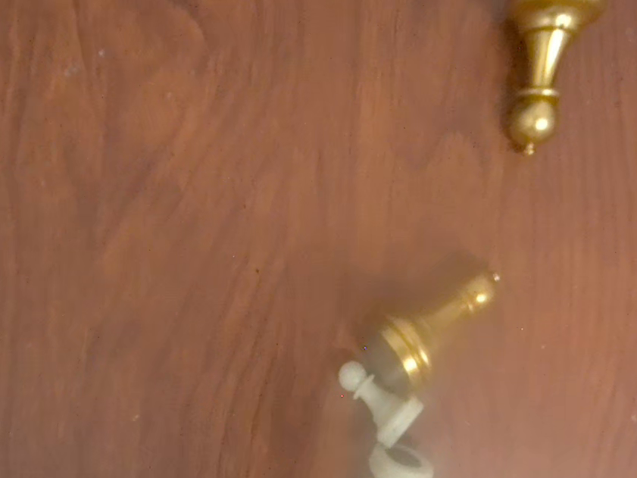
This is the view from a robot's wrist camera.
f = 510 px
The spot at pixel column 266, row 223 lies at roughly sixteen centimetres from the camera.
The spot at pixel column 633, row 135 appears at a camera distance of sixteen centimetres.
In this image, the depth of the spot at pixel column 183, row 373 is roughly fifteen centimetres.
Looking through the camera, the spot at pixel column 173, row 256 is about fifteen centimetres away.
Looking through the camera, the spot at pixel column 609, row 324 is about fifteen centimetres away.
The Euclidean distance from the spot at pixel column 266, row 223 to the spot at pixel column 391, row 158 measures four centimetres.
